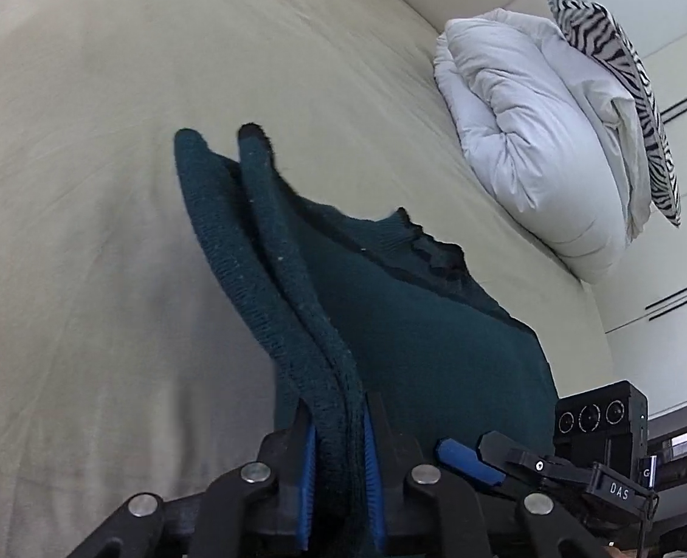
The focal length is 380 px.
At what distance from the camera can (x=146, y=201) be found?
0.566ft

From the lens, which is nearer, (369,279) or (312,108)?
(369,279)

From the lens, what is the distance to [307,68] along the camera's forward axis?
358 millimetres

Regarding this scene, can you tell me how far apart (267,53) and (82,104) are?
0.703ft

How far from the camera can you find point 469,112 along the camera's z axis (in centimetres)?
67.7

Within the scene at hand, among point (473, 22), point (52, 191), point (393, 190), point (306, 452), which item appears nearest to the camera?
point (306, 452)

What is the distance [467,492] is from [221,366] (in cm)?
12.9

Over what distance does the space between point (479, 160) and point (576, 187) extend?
7.06 inches

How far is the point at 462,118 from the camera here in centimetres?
68.3

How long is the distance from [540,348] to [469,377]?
22.4 centimetres

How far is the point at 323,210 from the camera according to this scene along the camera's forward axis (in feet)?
0.855

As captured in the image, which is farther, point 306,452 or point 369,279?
point 369,279

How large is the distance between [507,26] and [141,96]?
2.444 feet

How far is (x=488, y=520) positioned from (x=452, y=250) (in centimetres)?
32.3

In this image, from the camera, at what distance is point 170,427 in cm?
13.6

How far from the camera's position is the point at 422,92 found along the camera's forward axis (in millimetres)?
648

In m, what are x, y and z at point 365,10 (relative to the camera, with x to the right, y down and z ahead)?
(0.054, -0.639, 0.717)

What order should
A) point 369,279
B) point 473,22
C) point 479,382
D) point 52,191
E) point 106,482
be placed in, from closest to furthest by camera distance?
point 106,482, point 52,191, point 369,279, point 479,382, point 473,22

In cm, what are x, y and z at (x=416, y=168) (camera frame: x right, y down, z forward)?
(8.6, -13.3, 42.5)

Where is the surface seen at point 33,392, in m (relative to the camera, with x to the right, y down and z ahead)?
(-0.118, 0.040, 0.100)

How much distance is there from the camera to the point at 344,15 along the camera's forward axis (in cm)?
57.9

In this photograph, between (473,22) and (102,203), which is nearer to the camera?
(102,203)

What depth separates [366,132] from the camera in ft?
1.228
